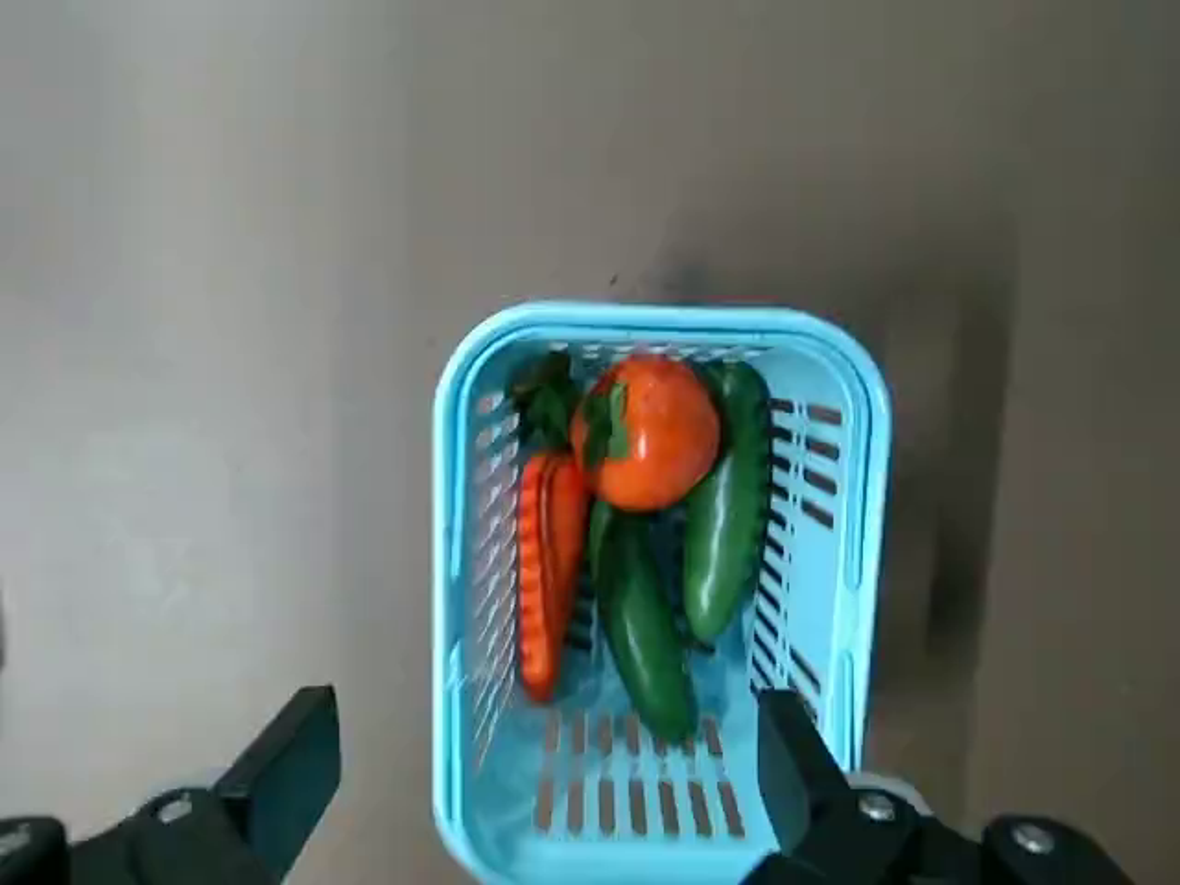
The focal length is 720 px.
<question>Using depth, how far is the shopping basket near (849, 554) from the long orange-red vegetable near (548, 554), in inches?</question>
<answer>7.0 inches</answer>
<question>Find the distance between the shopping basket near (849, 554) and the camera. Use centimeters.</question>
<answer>32.7 centimeters</answer>
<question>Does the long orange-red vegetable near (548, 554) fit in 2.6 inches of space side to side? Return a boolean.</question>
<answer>True</answer>
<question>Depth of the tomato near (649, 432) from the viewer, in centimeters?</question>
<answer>37.6 centimeters</answer>
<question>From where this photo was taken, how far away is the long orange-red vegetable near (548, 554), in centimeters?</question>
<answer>42.8 centimeters</answer>
